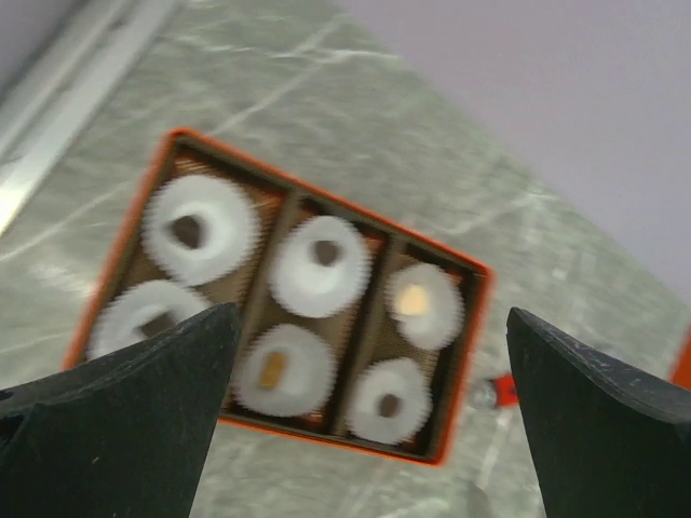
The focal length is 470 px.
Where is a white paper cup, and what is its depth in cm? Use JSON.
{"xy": [202, 231], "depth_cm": 37.9}
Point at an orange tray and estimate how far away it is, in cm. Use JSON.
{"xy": [358, 331], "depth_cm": 42.8}
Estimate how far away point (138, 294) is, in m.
0.352
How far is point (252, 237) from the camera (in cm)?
39.0
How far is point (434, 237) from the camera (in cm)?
50.8
